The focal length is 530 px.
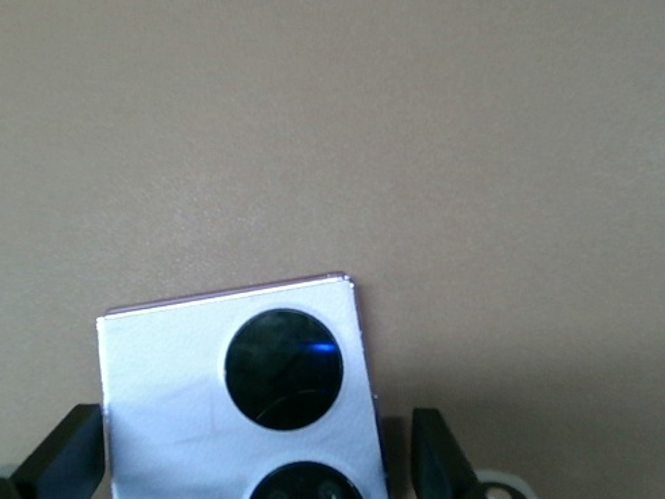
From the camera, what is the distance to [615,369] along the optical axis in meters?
0.158

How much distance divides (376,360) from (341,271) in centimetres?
2.8

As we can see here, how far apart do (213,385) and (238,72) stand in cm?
10.3

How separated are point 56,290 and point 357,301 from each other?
98mm

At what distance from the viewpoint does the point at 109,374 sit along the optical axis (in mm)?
145

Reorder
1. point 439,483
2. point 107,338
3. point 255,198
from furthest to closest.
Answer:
point 255,198 > point 107,338 > point 439,483

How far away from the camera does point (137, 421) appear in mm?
143

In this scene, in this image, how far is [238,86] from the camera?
17.4 centimetres

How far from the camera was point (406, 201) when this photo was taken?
16.7cm

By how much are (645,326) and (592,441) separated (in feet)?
0.121

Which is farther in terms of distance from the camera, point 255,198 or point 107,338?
point 255,198

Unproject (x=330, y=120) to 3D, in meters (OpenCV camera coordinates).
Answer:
(-0.001, -0.043, 0.172)

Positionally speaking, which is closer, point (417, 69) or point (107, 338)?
point (107, 338)

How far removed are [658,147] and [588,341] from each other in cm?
6.5

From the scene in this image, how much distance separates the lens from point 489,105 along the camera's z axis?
0.560 feet

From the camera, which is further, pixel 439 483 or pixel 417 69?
pixel 417 69

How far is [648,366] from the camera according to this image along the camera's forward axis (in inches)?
6.20

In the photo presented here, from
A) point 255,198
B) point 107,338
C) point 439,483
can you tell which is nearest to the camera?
point 439,483

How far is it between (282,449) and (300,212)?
0.070 meters

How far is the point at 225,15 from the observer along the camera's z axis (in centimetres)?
17.9

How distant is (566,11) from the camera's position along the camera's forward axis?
0.175 metres

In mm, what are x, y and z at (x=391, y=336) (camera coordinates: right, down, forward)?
(17, 26, 161)

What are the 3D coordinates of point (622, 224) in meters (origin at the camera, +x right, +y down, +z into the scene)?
(0.087, -0.008, 0.164)
